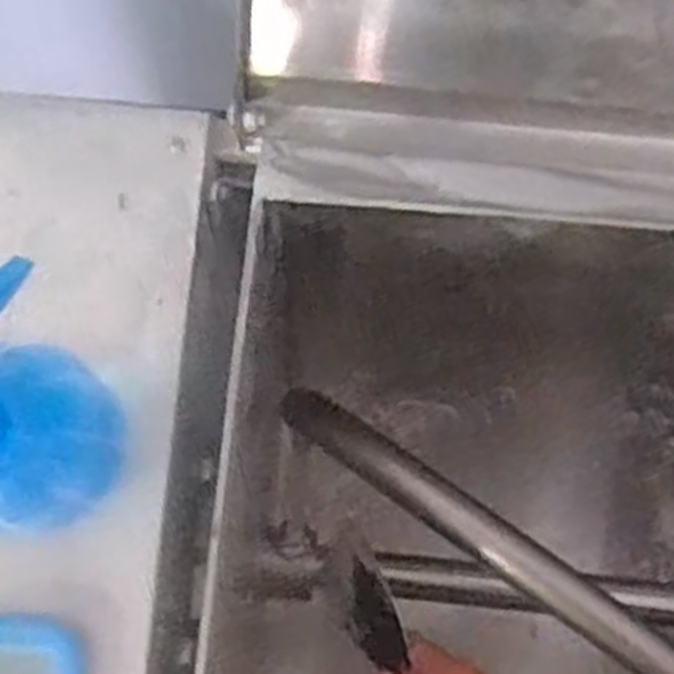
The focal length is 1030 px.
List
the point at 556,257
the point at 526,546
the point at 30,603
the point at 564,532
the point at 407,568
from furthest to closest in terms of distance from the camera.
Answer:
the point at 564,532, the point at 556,257, the point at 407,568, the point at 526,546, the point at 30,603

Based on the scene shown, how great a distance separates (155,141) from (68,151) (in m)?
0.046

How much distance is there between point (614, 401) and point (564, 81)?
16.99 inches

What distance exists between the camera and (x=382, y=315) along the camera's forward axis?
873mm

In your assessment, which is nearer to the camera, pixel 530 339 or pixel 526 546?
pixel 526 546

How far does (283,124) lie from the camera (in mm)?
555

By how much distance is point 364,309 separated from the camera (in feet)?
2.859

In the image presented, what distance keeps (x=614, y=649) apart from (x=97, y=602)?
294mm

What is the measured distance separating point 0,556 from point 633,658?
355 mm

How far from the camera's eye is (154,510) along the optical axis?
0.518m

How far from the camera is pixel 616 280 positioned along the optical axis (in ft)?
2.783

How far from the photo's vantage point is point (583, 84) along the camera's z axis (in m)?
0.542

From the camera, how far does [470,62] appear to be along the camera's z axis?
0.542m

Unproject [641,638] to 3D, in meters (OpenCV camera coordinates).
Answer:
(0.174, 0.172, 0.596)

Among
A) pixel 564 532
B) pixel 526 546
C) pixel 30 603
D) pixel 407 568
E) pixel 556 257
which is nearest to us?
pixel 30 603

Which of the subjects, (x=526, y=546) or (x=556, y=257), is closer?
(x=526, y=546)

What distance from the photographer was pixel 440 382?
89.5cm

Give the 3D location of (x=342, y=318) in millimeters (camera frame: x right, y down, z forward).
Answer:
(5, -15, 871)

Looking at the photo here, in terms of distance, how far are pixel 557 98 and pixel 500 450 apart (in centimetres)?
44.7

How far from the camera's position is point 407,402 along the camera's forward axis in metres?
0.900

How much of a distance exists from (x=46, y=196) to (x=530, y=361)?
1.583 ft

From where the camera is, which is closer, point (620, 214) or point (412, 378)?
point (620, 214)

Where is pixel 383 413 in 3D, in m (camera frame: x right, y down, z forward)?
(0.040, 0.067, 0.901)
